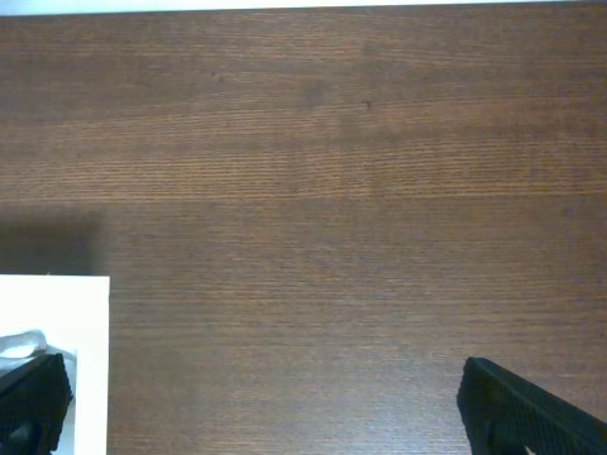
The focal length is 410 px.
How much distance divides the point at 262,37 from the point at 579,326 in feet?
1.02

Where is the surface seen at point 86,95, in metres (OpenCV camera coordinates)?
(-0.166, -0.101, 0.296)

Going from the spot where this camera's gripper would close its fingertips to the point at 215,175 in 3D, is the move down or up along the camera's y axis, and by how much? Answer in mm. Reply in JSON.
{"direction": "up", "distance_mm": 73}

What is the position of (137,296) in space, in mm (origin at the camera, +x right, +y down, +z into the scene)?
(-119, 49, 283)

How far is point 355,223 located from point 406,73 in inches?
4.76

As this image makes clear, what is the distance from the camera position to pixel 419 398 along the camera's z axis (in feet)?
0.96

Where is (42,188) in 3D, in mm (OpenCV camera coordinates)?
(-194, -29, 285)

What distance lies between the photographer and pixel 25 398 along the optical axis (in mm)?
74

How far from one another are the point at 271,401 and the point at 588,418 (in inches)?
9.49

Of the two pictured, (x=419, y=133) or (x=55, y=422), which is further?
(x=419, y=133)

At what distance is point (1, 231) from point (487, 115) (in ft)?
1.22

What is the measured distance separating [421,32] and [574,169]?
152 mm

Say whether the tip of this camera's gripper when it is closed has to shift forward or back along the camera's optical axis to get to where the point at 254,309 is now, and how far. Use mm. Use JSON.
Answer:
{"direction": "forward", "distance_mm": 195}

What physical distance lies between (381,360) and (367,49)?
230 mm

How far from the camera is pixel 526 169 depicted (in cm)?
31.8

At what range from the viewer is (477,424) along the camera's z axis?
0.09 m

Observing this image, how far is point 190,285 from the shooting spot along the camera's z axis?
0.29 m

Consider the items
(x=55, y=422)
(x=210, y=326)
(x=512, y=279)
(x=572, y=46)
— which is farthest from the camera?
(x=572, y=46)

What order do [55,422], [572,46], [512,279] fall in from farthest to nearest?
[572,46] > [512,279] > [55,422]

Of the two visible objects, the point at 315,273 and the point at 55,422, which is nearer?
the point at 55,422

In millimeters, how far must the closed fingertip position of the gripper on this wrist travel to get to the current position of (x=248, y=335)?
199

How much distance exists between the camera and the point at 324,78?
0.31 metres

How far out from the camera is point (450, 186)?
31.1 cm

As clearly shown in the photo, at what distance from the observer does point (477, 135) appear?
0.32 meters

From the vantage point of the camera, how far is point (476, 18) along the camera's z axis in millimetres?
328

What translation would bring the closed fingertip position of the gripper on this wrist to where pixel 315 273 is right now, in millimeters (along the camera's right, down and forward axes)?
(18, -2, 202)
